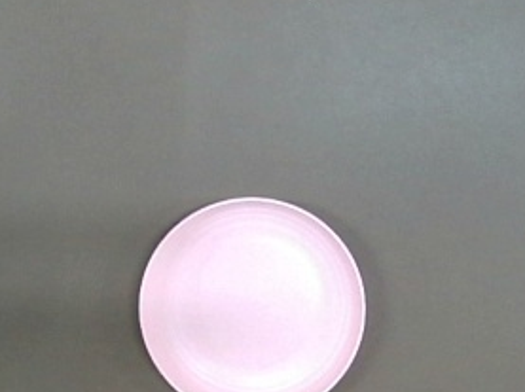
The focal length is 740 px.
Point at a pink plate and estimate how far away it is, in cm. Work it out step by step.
Position in the image: (254, 309)
Edge pixels: (139, 308), (364, 308)
Span in pixels = 364 - 139 = 225 px
True span: about 19.7 cm
Depth = focal length * true span / span in pixels = 740 * 19.7 / 225 = 64.8 cm
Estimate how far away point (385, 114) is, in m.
0.647
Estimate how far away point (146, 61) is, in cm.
64.7
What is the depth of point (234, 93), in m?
0.648
